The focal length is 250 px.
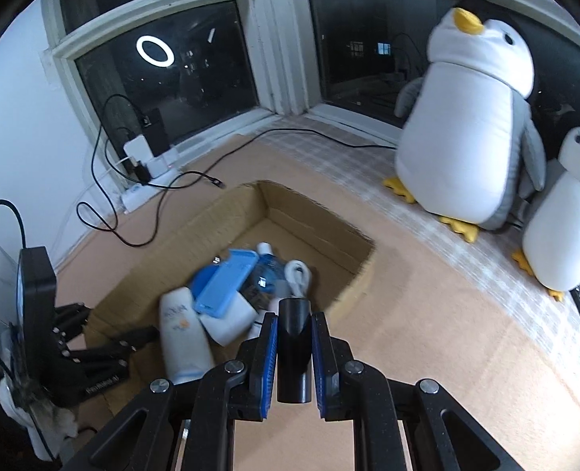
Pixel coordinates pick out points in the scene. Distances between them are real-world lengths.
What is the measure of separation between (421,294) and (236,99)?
559 millimetres

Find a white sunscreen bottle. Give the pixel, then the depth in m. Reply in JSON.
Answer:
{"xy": [182, 338], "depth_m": 0.190}

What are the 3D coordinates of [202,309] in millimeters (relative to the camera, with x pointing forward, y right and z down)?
(213, -82, 68)

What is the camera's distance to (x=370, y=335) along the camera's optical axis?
0.665 feet

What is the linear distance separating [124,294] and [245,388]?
0.709 ft

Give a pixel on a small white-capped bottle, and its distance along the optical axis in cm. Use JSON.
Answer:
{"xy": [266, 269], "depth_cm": 24.1}

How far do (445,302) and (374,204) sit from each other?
15.9cm

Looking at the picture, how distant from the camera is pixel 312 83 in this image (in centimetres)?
49.3

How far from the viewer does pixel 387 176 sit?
0.352m

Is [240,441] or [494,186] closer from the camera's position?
[240,441]

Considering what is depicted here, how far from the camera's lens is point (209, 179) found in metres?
0.389

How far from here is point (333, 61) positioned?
44.4 centimetres

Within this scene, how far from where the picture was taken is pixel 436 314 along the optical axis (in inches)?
7.93

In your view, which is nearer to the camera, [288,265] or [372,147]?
[288,265]

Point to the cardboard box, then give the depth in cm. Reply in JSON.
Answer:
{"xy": [320, 227], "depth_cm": 24.5}

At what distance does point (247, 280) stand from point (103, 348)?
0.160 metres

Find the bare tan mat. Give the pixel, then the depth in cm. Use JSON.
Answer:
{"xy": [431, 338], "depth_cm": 18.8}

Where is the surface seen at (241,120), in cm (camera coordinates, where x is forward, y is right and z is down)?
(53.6, -11.6, -27.8)

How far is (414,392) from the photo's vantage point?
6.0cm

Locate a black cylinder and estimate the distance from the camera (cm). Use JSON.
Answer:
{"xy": [294, 349], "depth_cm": 10.3}

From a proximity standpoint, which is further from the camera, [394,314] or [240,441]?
[394,314]

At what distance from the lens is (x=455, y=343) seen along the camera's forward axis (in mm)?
178
